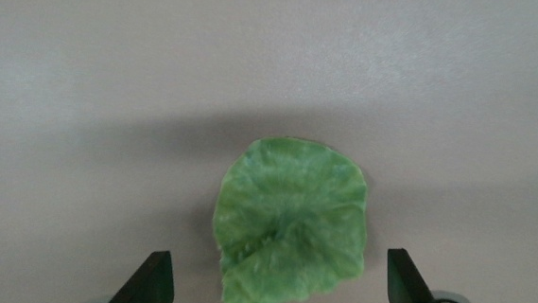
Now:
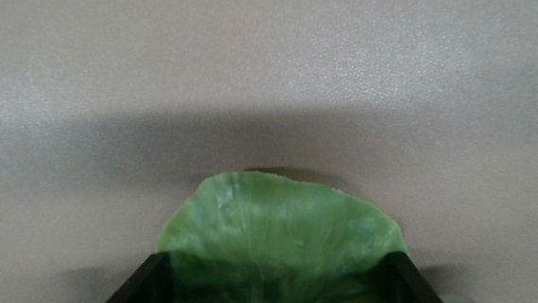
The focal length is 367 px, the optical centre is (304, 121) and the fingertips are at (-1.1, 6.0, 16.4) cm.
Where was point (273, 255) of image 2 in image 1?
[290, 180]
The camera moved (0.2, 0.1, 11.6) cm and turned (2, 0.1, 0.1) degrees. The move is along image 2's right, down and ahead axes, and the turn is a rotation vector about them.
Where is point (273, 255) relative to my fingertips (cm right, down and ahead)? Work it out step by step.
Match in image 1: (290, 180)
Lens distortion: small
With the camera's turn undone = (290, 180) rotated by (-2, -0.1, -0.1) degrees = (289, 193)
Shift in y = 193 − 255 = -62 px
Pixels from centre = 193 − 121 = 72 px
Depth = (focal length × move down − pixels from centre × move ahead) / shift = (367 × 0.1 − 72 × 11.6) / (-62) = (36.7 − 835.2) / (-62) = -798.5 / (-62) = 12.9 cm
Right of the camera = (x − centre x) × depth / focal length = (273 − 304) × 12.9 / 367 = -1.1 cm
Down from the camera = (y − centre y) × depth / focal length = (255 − 121) × 12.9 / 367 = 4.7 cm
Offset = (right, down, depth) − fingertips = (-1.1, 4.7, 12.9) − (-1.1, 6.0, 16.4) = (0.0, -1.3, -3.5) cm
Between the fingers? maybe
